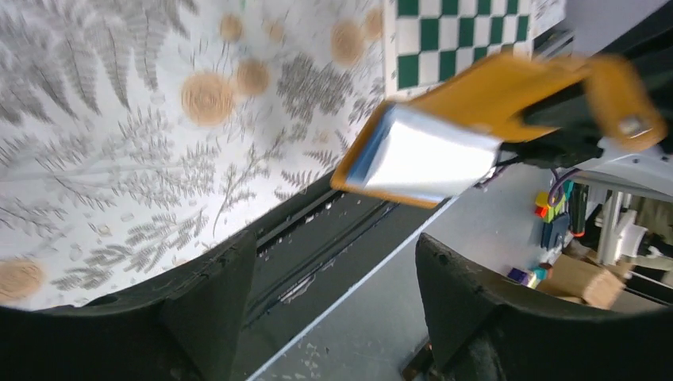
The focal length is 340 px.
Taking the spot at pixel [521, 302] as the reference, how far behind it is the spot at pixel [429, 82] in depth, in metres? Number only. 0.346
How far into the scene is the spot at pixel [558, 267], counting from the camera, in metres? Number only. 2.919
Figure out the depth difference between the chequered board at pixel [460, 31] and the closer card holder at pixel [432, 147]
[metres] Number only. 0.212
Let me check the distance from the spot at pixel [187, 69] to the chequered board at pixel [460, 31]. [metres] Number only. 0.341
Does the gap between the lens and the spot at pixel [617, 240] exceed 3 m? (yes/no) No
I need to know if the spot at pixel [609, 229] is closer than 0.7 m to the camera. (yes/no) No
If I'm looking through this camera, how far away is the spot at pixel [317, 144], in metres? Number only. 0.339
